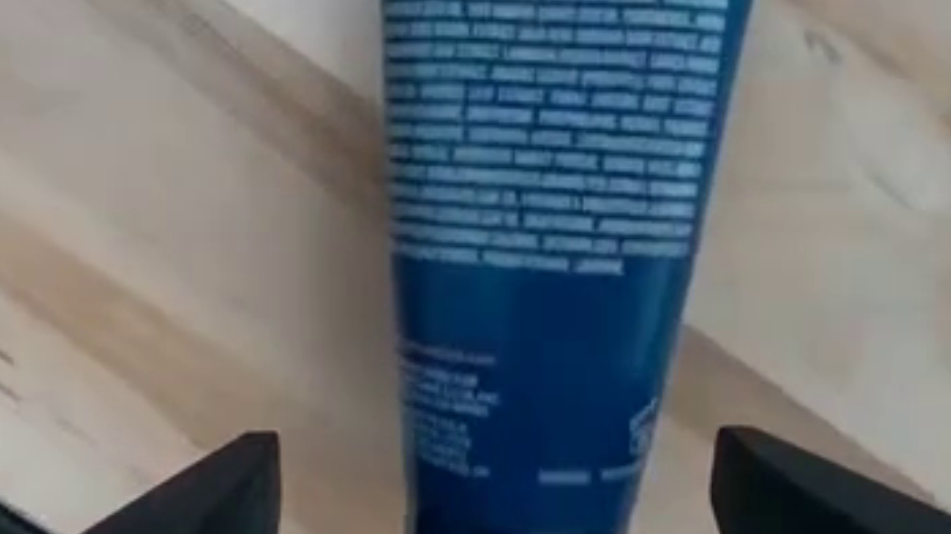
**Question:** How far left or right of the fingertips is the dark blue tube at (562, 173)?
**Answer:** Right by 0.004 m.

**Question:** Looking at the wrist feed, should the fingers be moved up or down to point at the dark blue tube at (562, 173)?
**Answer:** Up.

